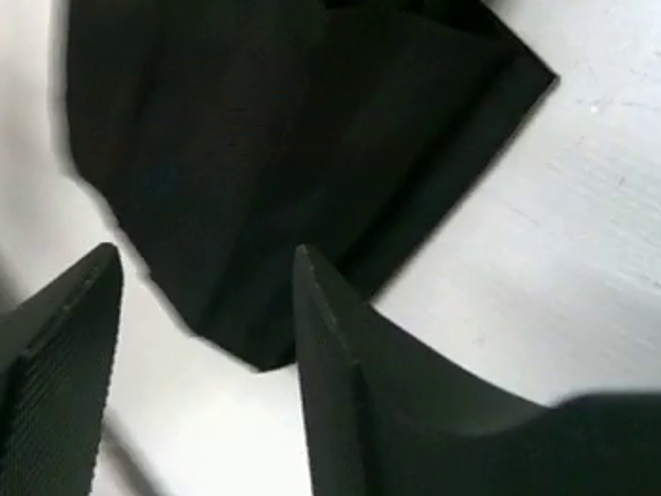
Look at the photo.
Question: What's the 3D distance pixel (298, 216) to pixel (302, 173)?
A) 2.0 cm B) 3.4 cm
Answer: A

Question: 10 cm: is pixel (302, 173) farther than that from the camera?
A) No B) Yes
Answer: B

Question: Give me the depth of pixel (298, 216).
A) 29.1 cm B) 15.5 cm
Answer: A

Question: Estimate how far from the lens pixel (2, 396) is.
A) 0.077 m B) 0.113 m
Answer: A

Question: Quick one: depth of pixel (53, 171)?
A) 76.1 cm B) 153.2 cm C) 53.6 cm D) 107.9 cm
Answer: C

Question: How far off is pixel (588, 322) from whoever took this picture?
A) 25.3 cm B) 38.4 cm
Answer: A

